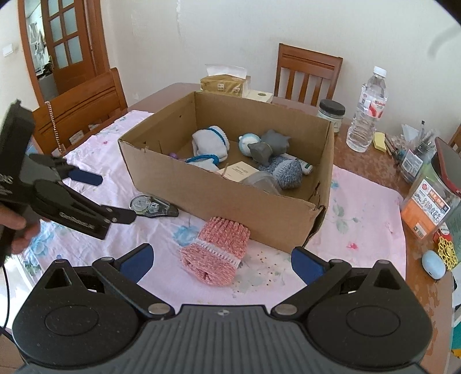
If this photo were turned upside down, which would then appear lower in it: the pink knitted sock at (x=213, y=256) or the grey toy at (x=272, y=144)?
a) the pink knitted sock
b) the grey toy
b
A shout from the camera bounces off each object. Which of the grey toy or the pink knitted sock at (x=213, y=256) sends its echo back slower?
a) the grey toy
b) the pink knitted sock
a
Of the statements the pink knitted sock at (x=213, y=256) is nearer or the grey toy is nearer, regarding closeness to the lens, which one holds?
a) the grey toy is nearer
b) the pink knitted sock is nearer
b
